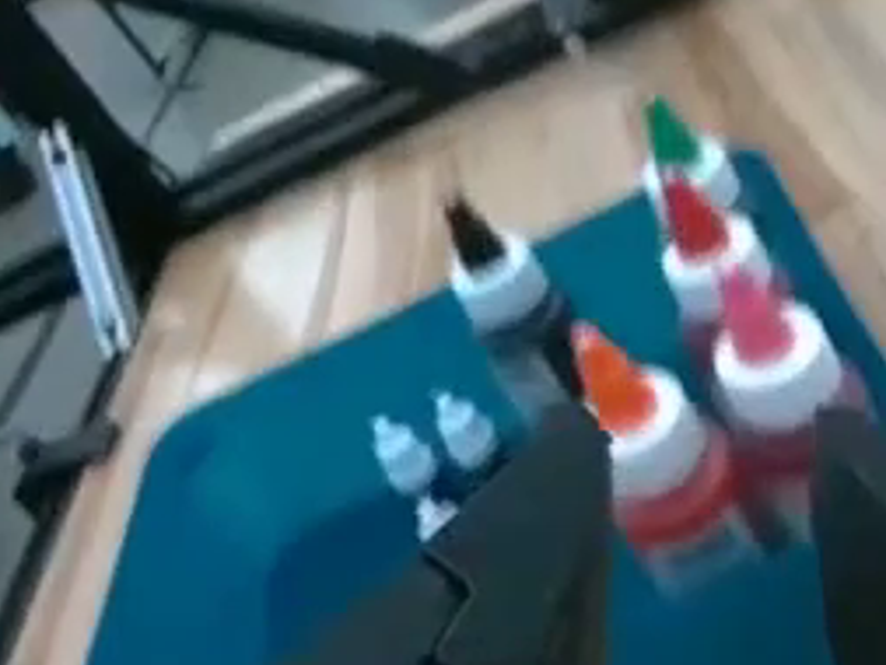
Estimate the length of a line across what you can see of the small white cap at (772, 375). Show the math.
Actual size: about 2.6 cm
Endpoints: (727, 398), (831, 346)
Size in pixels = sqrt((831 - 727)^2 + (398 - 346)^2) = 116 px
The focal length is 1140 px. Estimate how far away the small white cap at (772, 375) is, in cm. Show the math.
Depth = focal length * actual size / size in pixels = 1140 * 2.6 / 116 = 25.6 cm
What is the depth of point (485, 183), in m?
0.631
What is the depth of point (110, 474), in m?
0.558
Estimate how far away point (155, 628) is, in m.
0.358
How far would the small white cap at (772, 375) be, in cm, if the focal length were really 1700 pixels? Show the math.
Depth = focal length * actual size / size in pixels = 1700 * 2.6 / 116 = 38.1 cm
